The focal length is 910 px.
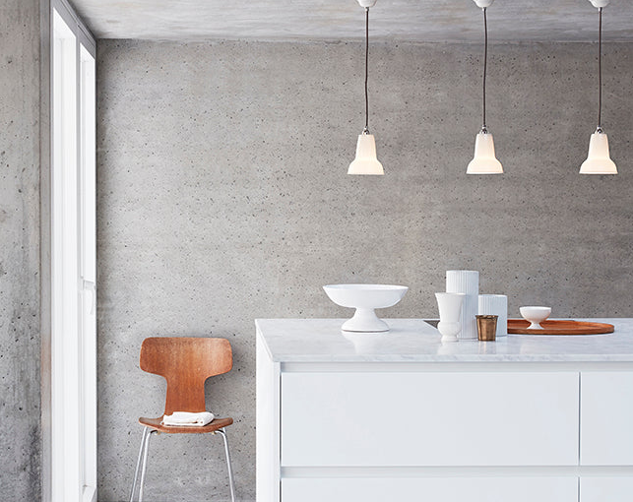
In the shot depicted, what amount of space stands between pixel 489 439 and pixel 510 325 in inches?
39.1

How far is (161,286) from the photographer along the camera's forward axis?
4786mm

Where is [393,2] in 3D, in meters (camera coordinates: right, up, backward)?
(0.32, 1.05, -3.82)

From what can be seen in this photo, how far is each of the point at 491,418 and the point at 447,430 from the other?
0.15 meters

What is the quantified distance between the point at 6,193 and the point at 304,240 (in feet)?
6.52

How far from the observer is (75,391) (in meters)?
4.29

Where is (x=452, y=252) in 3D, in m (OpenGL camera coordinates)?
(0.72, -0.01, -4.81)

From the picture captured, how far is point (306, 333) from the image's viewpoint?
3.44 m

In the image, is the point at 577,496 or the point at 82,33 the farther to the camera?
the point at 82,33

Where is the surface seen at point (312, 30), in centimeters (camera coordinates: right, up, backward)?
(-2, 108, -445)

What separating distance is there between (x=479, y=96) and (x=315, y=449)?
2512 millimetres

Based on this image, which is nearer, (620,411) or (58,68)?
(620,411)

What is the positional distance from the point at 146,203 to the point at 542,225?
2098mm

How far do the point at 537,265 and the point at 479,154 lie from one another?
1253 mm

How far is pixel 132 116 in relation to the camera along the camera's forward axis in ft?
15.6

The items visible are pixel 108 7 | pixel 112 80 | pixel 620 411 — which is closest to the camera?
pixel 620 411

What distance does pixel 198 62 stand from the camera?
4747mm

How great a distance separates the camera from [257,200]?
15.7ft

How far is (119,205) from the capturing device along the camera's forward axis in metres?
4.76

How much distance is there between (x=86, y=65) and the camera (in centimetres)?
462

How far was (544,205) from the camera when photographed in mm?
4820

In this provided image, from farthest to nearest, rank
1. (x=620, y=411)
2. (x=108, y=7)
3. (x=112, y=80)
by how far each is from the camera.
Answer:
(x=112, y=80)
(x=108, y=7)
(x=620, y=411)
